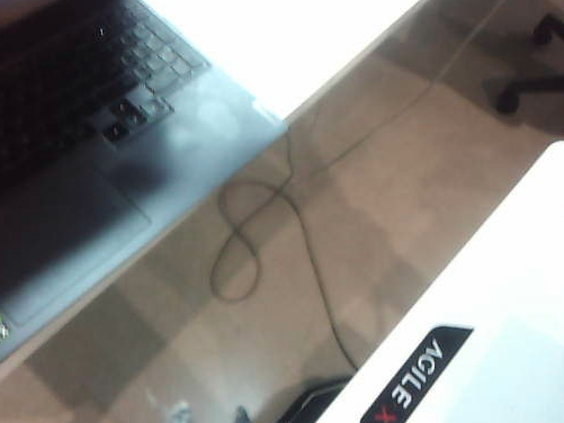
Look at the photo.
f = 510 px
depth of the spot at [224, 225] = 1.268 m.
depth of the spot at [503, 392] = 0.409 m.
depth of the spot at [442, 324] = 0.429 m.
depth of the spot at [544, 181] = 0.528 m.
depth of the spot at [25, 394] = 1.008 m.
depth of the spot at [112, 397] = 1.033 m.
